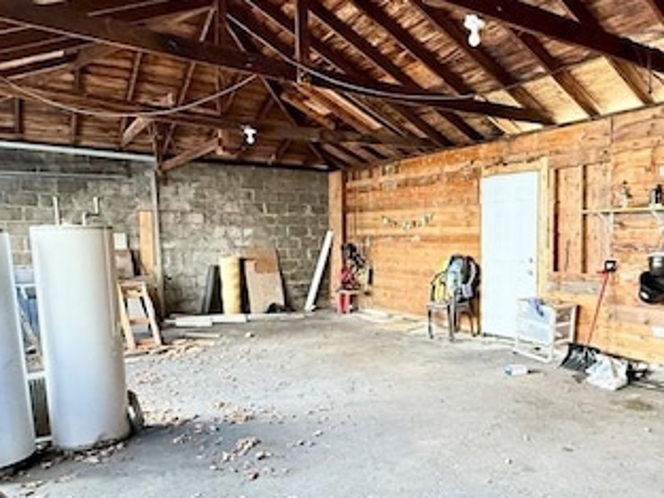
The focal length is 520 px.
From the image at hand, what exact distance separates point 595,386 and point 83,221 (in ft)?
26.2

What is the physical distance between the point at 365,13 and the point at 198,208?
18.0 ft

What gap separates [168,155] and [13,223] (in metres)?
2.45

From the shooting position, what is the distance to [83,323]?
12.3 feet

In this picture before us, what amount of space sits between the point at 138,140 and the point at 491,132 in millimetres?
5866

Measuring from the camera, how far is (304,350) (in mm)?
6737

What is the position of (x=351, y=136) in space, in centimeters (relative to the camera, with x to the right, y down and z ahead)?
(36, -149, 725)

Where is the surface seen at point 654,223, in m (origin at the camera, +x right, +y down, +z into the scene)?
(3.27, -0.26, 4.72)

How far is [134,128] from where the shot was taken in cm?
861

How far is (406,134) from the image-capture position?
25.9ft

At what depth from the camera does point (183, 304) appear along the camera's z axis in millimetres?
9774

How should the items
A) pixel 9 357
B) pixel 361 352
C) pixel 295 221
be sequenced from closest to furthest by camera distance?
pixel 9 357 → pixel 361 352 → pixel 295 221

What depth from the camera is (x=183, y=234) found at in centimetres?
982

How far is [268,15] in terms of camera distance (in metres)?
6.24

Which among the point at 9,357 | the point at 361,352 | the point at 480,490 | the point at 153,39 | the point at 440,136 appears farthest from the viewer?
the point at 440,136

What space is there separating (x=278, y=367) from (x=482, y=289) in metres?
3.01

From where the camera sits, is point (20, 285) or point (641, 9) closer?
point (641, 9)

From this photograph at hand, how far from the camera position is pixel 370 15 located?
5393 mm

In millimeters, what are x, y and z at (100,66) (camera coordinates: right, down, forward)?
(-2759, -2248, 7475)

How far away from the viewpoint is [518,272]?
642 cm

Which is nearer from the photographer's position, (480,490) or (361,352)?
(480,490)

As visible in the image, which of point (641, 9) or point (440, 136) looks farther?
point (440, 136)

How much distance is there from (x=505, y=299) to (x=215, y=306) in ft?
18.1
